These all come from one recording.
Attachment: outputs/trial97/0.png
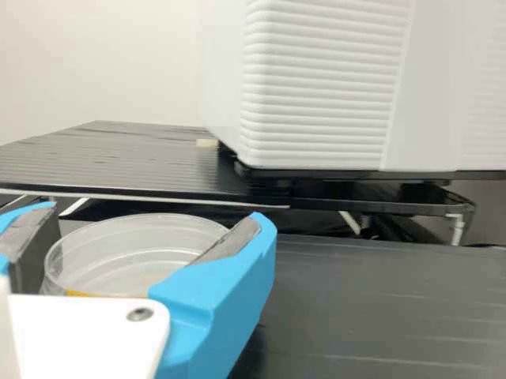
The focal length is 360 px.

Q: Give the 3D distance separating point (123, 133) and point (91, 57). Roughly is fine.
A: It comes to 28 cm.
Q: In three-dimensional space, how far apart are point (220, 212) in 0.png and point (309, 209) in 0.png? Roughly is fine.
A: The distance is about 10 cm.
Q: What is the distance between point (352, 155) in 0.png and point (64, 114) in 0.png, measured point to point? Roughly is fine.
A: Roughly 86 cm in a straight line.
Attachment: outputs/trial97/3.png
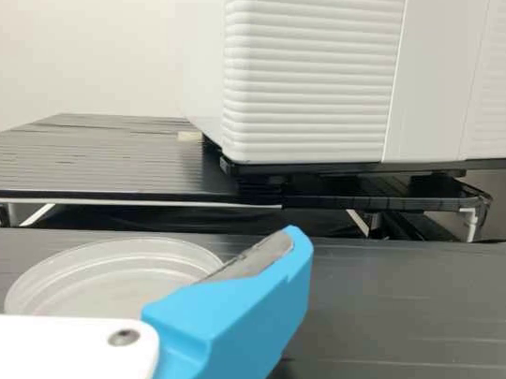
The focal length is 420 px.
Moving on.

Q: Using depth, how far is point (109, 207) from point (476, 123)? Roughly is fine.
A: Just about 33 cm.
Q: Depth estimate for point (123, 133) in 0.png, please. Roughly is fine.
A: I'd say 75 cm.
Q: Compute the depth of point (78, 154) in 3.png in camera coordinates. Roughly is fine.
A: Roughly 55 cm from the viewpoint.
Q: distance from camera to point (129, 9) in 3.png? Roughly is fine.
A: 89 cm from the camera.
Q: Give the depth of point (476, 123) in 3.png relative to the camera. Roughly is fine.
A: 33 cm or so.
